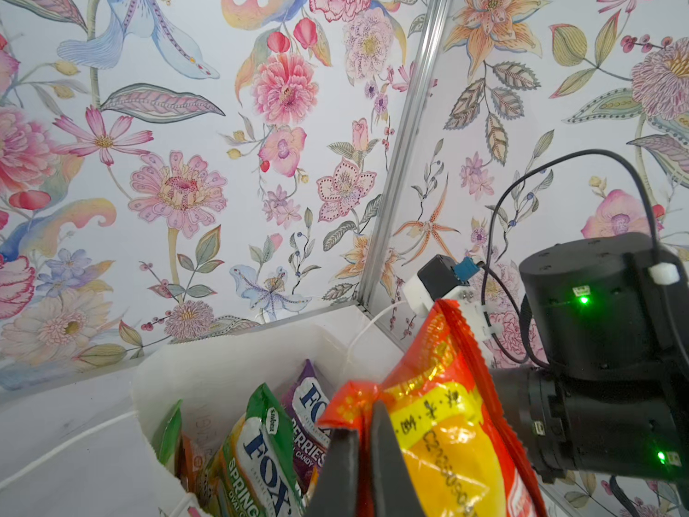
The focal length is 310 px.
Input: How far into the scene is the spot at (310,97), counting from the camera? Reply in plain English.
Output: Along the camera's viewing axis, the spot at (310,97) is 60.8 centimeters out.
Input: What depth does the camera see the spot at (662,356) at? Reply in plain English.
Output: Looking through the camera, the spot at (662,356) is about 14.4 centimeters away.
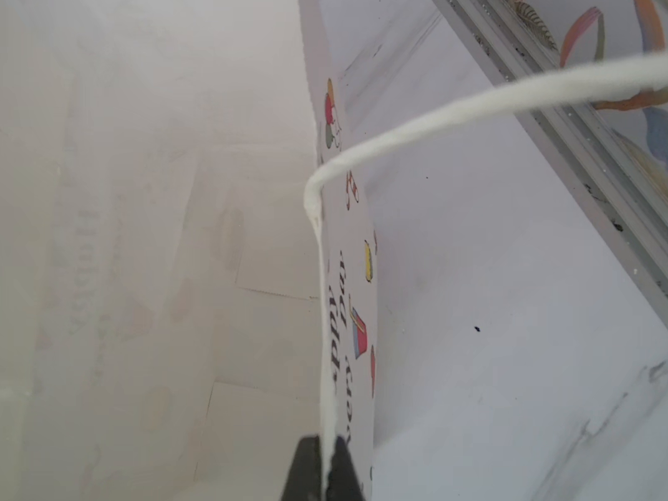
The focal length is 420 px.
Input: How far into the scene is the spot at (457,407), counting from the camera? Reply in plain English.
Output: Along the camera's viewing axis, the spot at (457,407) is 31.9 centimeters out.
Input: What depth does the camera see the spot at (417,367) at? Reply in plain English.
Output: Looking through the camera, the spot at (417,367) is about 33.1 centimeters away.
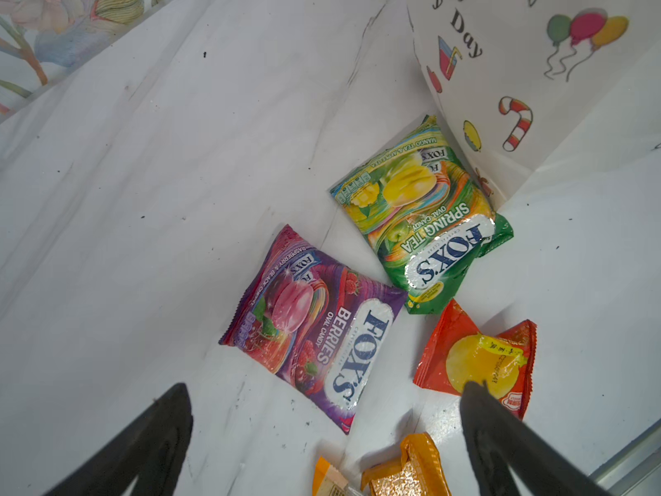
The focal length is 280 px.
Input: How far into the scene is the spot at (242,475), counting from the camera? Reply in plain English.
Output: Along the camera's viewing axis, the spot at (242,475) is 27.8 centimeters out.
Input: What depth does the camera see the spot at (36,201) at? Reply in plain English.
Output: Looking through the camera, the spot at (36,201) is about 35.2 centimeters away.
